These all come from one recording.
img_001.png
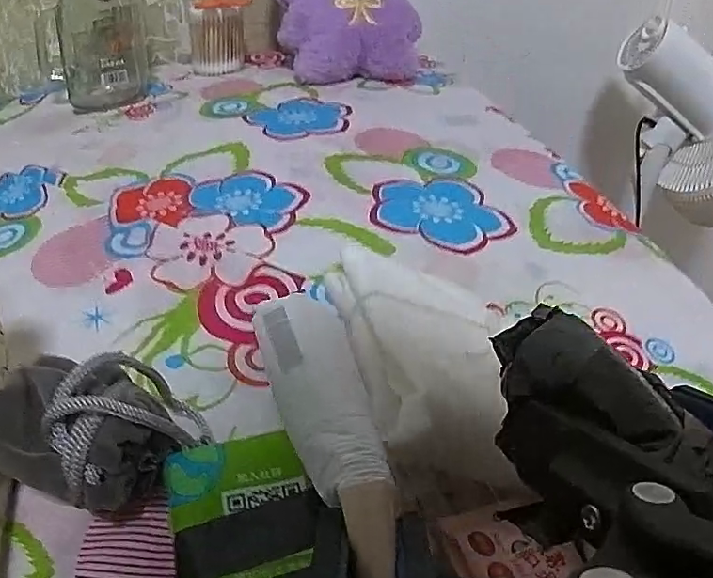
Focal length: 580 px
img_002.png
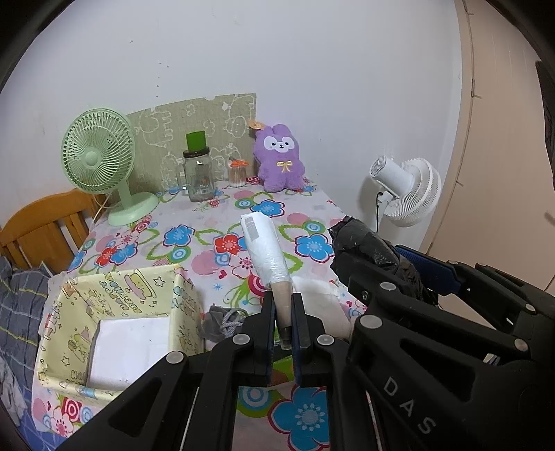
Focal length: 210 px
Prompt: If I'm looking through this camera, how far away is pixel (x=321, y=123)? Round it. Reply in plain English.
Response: Approximately 65 cm.

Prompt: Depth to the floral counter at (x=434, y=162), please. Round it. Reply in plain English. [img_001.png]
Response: It's 38 cm away.

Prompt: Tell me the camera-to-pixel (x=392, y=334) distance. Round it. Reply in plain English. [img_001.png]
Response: Pixel (x=392, y=334) sits about 16 cm away.

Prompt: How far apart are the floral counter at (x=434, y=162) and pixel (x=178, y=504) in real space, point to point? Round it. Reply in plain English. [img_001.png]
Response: Around 29 cm.

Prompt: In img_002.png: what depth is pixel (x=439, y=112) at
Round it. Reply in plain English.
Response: I'd say 69 cm.

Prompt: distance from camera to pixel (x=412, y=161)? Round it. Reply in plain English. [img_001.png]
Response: Roughly 38 cm from the viewpoint.

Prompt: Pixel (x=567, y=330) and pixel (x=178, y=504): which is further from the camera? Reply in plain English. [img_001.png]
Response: Pixel (x=178, y=504) is farther.

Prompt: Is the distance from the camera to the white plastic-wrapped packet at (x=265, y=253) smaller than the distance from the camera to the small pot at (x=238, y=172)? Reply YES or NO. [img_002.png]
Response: YES.

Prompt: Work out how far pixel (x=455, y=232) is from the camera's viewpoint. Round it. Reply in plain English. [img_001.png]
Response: Looks like 31 cm.

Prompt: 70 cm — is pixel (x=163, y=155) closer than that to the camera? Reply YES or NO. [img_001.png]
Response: YES.

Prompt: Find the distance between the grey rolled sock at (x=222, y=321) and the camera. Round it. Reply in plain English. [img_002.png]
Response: Depth: 23 cm.

